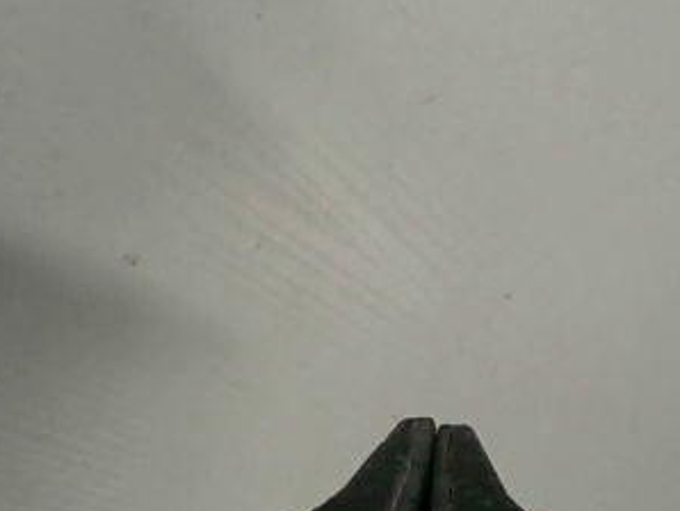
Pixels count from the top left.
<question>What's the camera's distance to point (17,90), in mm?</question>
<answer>Somewhere near 173 mm.</answer>
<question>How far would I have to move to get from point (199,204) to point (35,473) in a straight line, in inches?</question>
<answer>About 2.7 in.</answer>
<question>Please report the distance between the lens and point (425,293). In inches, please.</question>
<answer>Estimated at 10.1 in.</answer>
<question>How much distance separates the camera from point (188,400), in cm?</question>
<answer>Around 21.7 cm.</answer>
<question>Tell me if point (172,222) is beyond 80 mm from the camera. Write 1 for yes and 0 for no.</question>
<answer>1</answer>
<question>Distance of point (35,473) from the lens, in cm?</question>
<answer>I'd estimate 19.8 cm.</answer>
